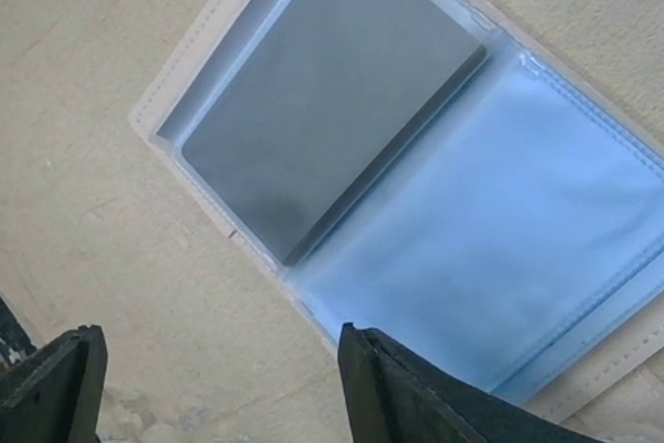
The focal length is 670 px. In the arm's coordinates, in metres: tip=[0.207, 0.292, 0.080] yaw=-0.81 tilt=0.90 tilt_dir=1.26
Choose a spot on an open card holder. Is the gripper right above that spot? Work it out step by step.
Open card holder: at (556, 216)
Where the gripper would land: (332, 272)
Error right in the image ≈ 0.061 m
Error up in the image ≈ 0.019 m
Image right, in the arm's axes = (cos(yaw), sin(yaw)) = (cos(-0.81), sin(-0.81)) = (0.689, -0.724)
Image up, in the arm's axes = (-sin(yaw), cos(yaw)) = (0.724, 0.689)
Move = error right · image right + error up · image up = 0.061 · (0.689, -0.724) + 0.019 · (0.724, 0.689) = (0.056, -0.031) m
New position = tip + move = (0.207, 0.292) + (0.056, -0.031) = (0.263, 0.261) m
Distance to move = √(0.056² + (-0.031)²) = 0.064 m
Lined up (within 0.02 m)? 0.064 ≥ 0.02, so no
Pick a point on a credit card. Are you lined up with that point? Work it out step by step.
Credit card: at (330, 92)
Where the gripper would land: (332, 272)
Error right in the image ≈ 0.001 m
Error up in the image ≈ 0.053 m
Image right, in the arm's axes = (cos(yaw), sin(yaw)) = (cos(-0.81), sin(-0.81)) = (0.689, -0.724)
Image up, in the arm's axes = (-sin(yaw), cos(yaw)) = (0.724, 0.689)
Move = error right · image right + error up · image up = 0.001 · (0.689, -0.724) + 0.053 · (0.724, 0.689) = (0.039, 0.036) m
New position = tip + move = (0.207, 0.292) + (0.039, 0.036) = (0.246, 0.328) m
Distance to move = √(0.039² + 0.036²) = 0.053 m
Lined up (within 0.02 m)? 0.053 ≥ 0.02, so no
